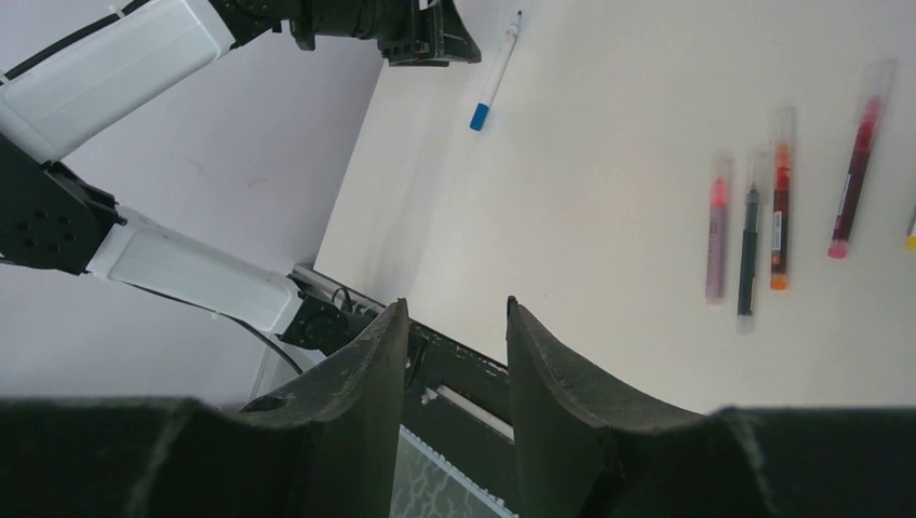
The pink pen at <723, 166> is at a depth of 0.386 meters.
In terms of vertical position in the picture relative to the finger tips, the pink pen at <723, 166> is further up.
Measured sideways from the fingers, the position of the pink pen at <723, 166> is 0.220 meters right.
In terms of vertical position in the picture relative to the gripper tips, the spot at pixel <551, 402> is further down.
